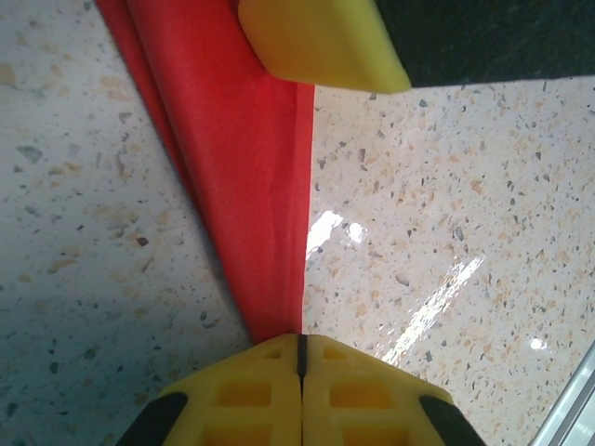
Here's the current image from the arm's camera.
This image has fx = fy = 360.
the folded red paper at <246, 186> z distance from camera (inches)	3
farthest of pixel <30, 369> and pixel <443, 373>	pixel <443, 373>
farther from viewpoint pixel <130, 76> vs pixel <370, 268>	pixel <370, 268>
pixel <388, 352> range from camera (inches)	4
pixel <399, 320> or pixel <294, 374> farther away	pixel <399, 320>
Distance (pixel <388, 352>, pixel <294, 374>) (inches)	2
direct distance pixel <443, 373>–the folded red paper at <246, 186> (inches)	4
